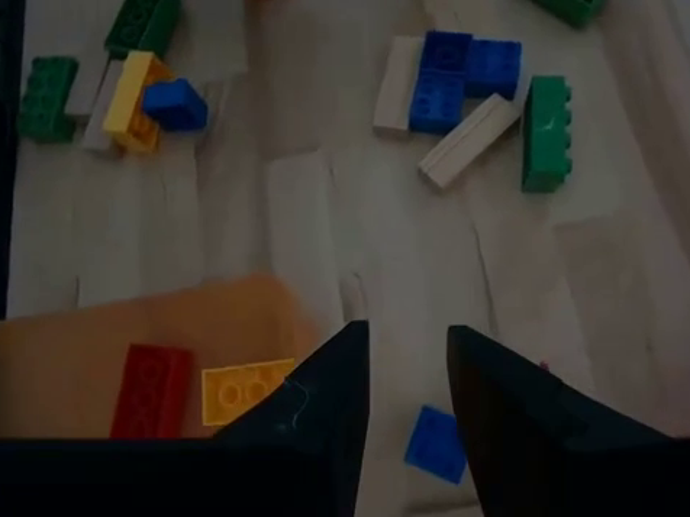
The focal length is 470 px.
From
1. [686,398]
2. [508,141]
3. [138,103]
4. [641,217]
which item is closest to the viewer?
[686,398]

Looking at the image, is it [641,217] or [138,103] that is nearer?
[641,217]

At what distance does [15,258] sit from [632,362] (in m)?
0.421

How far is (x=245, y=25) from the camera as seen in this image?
14.70 inches

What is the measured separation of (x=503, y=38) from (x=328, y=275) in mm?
209

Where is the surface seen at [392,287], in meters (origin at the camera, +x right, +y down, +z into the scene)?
(0.030, 0.018, 0.298)

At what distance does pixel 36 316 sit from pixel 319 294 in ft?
0.519

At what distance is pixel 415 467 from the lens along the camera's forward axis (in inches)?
9.86

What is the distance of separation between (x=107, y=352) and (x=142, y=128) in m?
0.157

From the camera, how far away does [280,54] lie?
14.17 inches

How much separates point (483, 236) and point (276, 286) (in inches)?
5.39

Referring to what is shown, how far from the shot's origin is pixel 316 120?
339 millimetres

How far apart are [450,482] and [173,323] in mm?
201

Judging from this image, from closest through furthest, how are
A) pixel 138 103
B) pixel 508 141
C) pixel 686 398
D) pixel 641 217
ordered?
pixel 686 398 → pixel 641 217 → pixel 508 141 → pixel 138 103

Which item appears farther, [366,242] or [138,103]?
[138,103]

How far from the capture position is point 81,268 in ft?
1.124

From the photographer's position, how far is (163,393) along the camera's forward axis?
27.9cm

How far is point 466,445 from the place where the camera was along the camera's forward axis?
0.300 feet

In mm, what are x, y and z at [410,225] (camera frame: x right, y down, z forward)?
(43, -22, 306)

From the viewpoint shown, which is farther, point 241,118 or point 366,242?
point 241,118

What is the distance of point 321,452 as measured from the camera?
0.055m

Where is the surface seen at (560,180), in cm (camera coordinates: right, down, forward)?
(12.8, -4.7, 27.4)

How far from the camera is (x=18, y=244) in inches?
14.09
